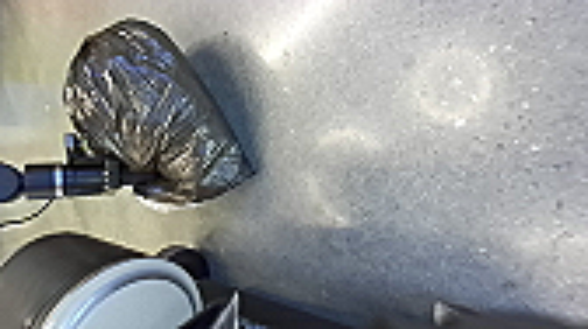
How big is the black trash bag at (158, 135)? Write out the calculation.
True size ≈ 29.1 cm
Edges: (95, 37), (199, 199)
Apparent size = √((199 − 95)² + (199 − 37)²) = 193 px
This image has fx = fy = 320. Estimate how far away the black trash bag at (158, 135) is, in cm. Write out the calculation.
Depth = focal length × true size ÷ apparent size = 320 × 29.1 ÷ 193 = 48.2 cm
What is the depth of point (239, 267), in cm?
64.4
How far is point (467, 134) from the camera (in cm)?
36.1
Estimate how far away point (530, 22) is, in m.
0.31
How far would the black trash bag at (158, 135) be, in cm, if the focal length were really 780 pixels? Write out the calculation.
Depth = focal length × true size ÷ apparent size = 780 × 29.1 ÷ 193 = 117.6 cm
